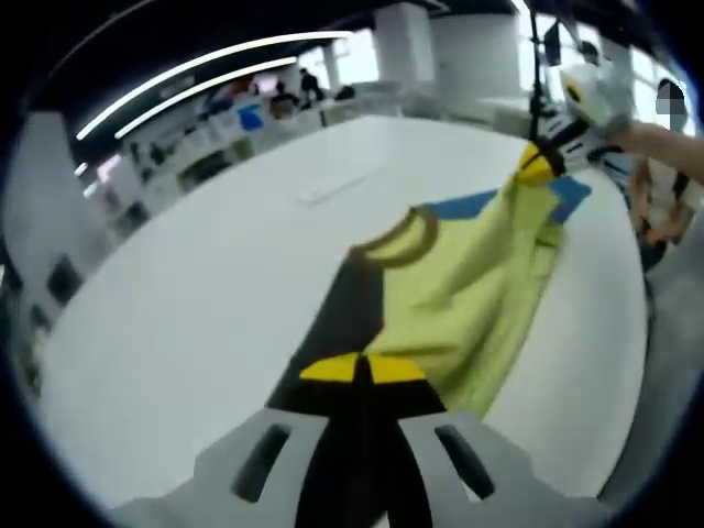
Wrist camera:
Tell which is farther away: the yellow-green garment at 473,292 or the blue template at 468,205. -> blue template
Report the depth value at the white table at 198,297. (Unit: cm) Leave out the unit. -> 28
The spot at pixel 209,197 vs the spot at pixel 190,95: is the first one farther from the camera? -> No.
Order the spot at pixel 175,264 and the spot at pixel 243,388 by distance to the camera: which is closest? -> spot at pixel 243,388
Straight-line distance, the white table at 198,297 to the blue template at 468,205 in cm? Leave out the unit. -> 43
